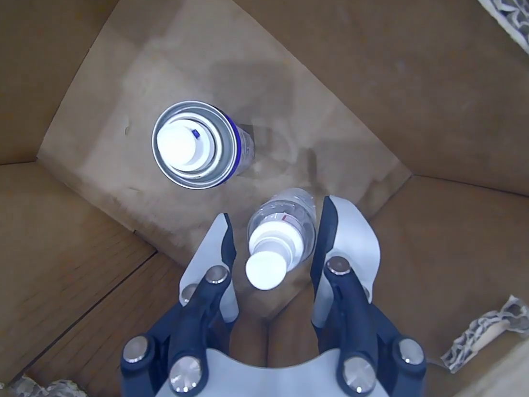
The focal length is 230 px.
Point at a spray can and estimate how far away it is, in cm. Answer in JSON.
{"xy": [199, 147], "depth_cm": 10.6}
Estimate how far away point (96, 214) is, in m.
0.217
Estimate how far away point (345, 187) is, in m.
0.224
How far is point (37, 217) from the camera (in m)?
0.174
